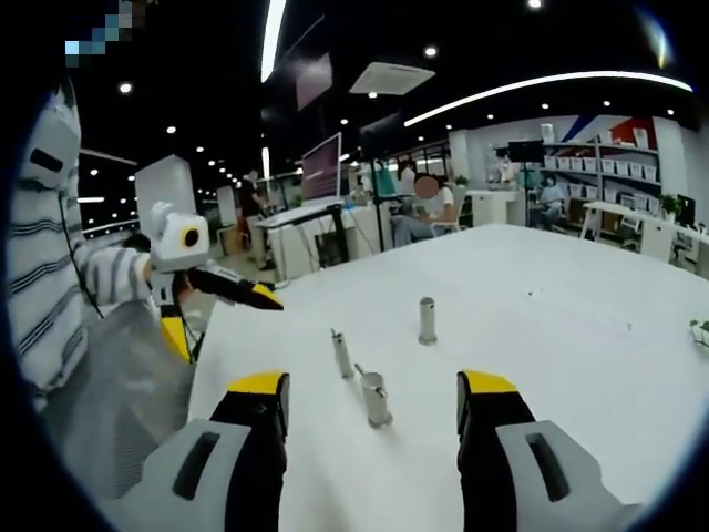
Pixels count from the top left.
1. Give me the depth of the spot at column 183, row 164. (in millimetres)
That's 3243 mm.
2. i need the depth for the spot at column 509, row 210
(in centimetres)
Roughly 327.0 cm from the viewpoint.
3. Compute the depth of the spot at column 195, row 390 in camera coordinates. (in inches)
About 9.5 in from the camera.
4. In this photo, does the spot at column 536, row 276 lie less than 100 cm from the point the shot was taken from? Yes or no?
Yes.
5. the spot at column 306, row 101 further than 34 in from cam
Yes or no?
No.
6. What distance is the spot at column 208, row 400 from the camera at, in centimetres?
It's 22.7 cm away.
